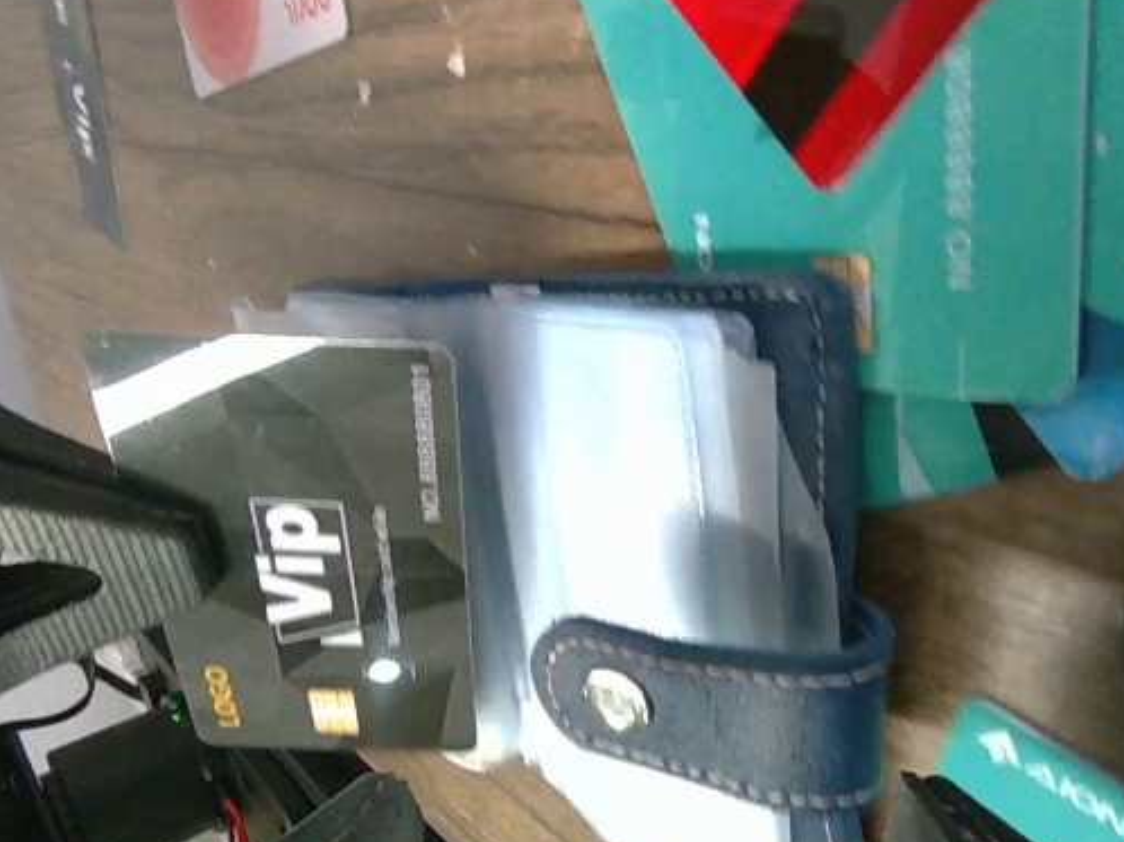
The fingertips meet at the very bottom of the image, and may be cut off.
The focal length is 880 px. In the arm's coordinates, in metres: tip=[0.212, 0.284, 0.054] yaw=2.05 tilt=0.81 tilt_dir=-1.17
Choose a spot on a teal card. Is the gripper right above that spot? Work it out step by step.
Teal card: at (958, 206)
Where the gripper would land: (761, 757)
Error right in the picture ≈ 0.005 m
Error up in the picture ≈ 0.063 m
Picture right, in the arm's axes = (cos(yaw), sin(yaw)) = (cos(2.05), sin(2.05)) = (-0.461, 0.887)
Picture up, in the arm's axes = (-sin(yaw), cos(yaw)) = (-0.887, -0.461)
Move = error right × picture right + error up × picture up = 0.005 × (-0.461, 0.887) + 0.063 × (-0.887, -0.461) = (-0.058, -0.025) m
New position = tip + move = (0.212, 0.284) + (-0.058, -0.025) = (0.154, 0.259) m
Distance to move = √((-0.058)² + (-0.025)²) = 0.063 m
Lined up (within 0.02 m)? 0.063 ≥ 0.02, so no
